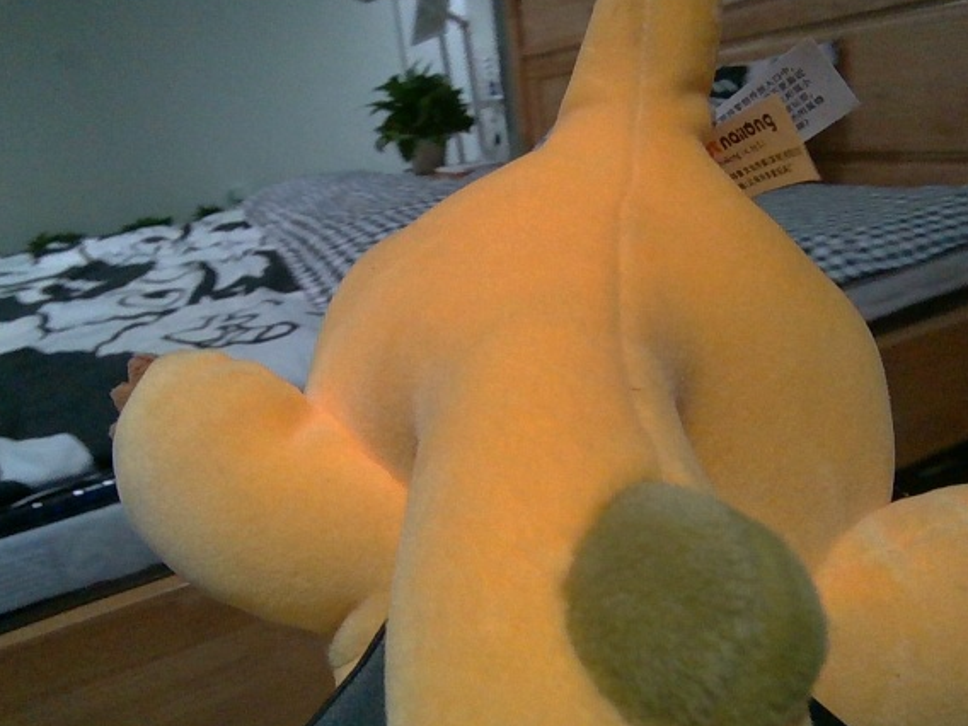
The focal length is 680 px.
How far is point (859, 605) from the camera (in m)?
0.11
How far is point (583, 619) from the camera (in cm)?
6.4
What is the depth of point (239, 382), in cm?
13.0
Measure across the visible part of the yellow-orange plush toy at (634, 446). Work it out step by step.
Actual size ≈ 12.2 cm
Edge pixels: (308, 628), (860, 321)
Size in the image = √((860 − 308)² + (628 − 321)²) = 632 px
